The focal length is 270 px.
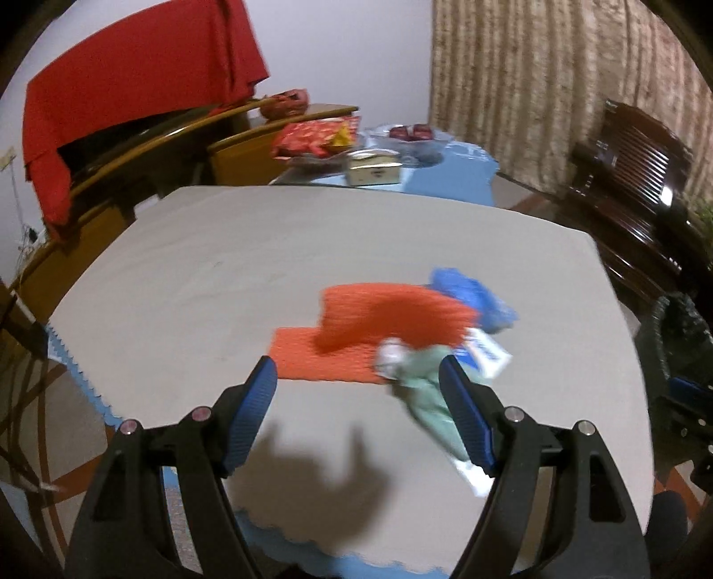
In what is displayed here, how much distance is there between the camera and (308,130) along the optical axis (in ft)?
2.23

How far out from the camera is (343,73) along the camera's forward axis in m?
1.47

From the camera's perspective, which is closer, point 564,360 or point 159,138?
point 564,360

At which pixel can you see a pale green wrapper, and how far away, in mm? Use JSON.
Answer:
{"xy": [424, 392], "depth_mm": 233}

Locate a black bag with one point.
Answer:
[678,330]

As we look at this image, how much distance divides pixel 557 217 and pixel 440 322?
1.37 meters

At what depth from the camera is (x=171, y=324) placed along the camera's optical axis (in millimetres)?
350

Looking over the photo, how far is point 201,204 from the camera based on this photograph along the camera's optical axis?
649mm

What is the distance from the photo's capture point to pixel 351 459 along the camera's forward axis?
0.22 m

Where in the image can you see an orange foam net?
(388,316)

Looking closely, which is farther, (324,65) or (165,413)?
(324,65)

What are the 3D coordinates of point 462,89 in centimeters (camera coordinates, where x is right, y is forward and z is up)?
(91.2, 177.3, 177.4)

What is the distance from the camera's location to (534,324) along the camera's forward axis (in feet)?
1.04

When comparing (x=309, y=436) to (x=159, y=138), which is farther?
(x=159, y=138)

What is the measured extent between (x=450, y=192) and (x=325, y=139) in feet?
1.16

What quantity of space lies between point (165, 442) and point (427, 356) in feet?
0.67

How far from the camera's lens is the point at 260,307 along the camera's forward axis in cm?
36.7

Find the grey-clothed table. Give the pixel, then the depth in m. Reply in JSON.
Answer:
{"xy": [290, 232], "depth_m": 0.496}

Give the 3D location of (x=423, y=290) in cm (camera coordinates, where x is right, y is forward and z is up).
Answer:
(5.6, 23.0, 0.2)

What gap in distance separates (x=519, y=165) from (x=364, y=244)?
7.002 ft

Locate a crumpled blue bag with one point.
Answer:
(473, 299)

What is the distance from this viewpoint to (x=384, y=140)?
0.68 metres
